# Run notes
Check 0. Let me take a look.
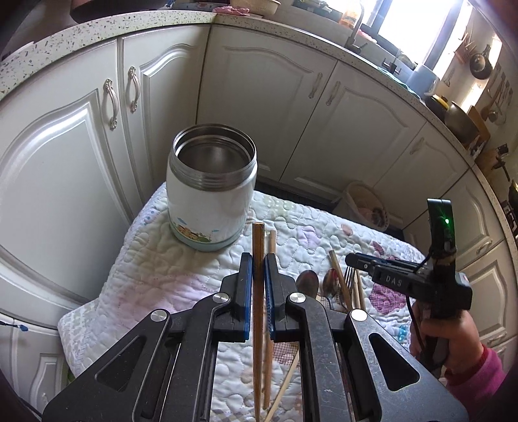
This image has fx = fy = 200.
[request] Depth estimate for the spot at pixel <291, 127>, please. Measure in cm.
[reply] 76
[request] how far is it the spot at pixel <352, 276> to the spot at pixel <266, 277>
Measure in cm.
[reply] 24
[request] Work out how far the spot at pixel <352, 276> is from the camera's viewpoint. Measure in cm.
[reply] 28
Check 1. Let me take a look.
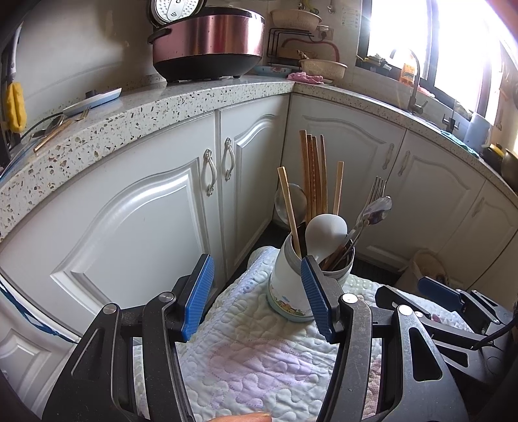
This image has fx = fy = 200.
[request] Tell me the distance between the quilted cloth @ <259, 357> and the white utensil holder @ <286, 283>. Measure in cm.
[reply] 12
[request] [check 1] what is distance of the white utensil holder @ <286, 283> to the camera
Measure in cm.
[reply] 22
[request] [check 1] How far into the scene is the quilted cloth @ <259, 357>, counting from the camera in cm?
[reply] 22
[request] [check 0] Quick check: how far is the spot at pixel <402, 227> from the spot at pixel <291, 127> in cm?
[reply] 100
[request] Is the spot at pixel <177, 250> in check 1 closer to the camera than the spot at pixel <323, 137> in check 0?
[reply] yes
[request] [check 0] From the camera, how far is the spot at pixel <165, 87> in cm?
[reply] 43
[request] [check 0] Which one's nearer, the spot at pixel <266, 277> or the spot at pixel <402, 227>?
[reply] spot at pixel <266, 277>
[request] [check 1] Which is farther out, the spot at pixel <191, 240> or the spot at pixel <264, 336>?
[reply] spot at pixel <191, 240>
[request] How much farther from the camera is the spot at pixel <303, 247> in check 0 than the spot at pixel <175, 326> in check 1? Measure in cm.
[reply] 22
